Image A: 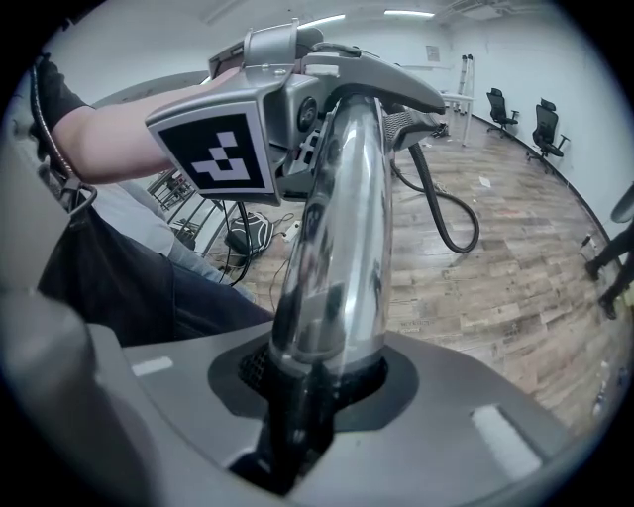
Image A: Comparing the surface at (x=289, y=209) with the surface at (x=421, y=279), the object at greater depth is the surface at (x=289, y=209).
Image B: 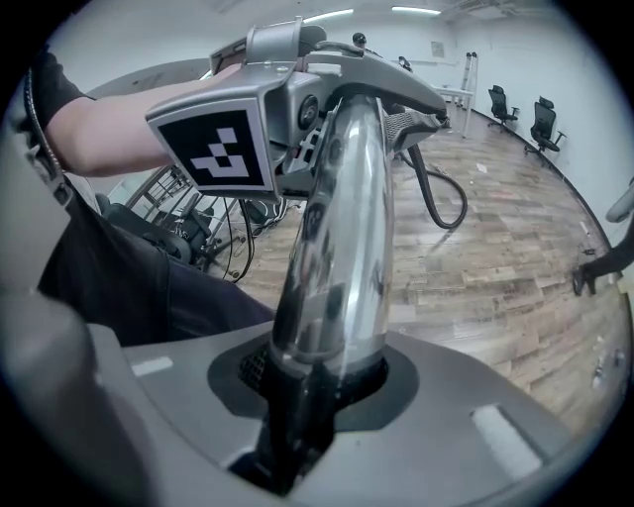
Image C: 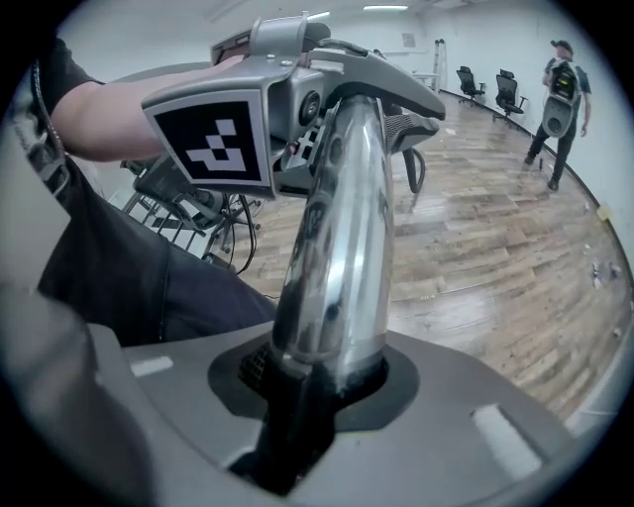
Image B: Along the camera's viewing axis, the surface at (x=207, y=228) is 97.8 cm out.
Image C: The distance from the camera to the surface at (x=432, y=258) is 75.7 cm.
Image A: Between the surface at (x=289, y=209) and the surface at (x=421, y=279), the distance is 133.7 cm.
